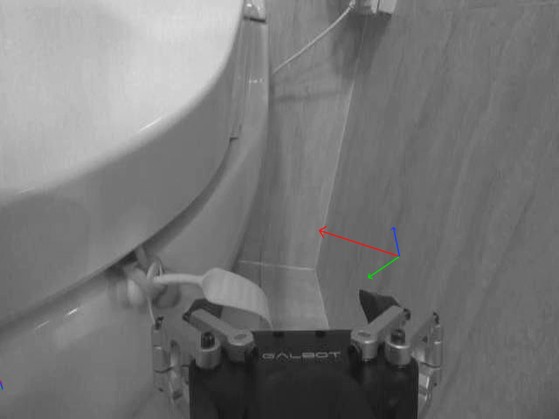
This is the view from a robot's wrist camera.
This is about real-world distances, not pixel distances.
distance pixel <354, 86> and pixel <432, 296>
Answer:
49.7 centimeters
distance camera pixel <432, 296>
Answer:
41.4 centimeters
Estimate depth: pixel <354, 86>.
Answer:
76.7 centimeters
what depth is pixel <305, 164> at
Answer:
81.0 centimeters
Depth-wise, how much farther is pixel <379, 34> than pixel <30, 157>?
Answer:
52.4 centimeters
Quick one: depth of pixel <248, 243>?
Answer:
87.3 centimeters
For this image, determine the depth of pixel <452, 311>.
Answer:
37.5 centimeters
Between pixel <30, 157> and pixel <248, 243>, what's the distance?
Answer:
75.1 centimeters
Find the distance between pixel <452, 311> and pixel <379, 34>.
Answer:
49.4 centimeters
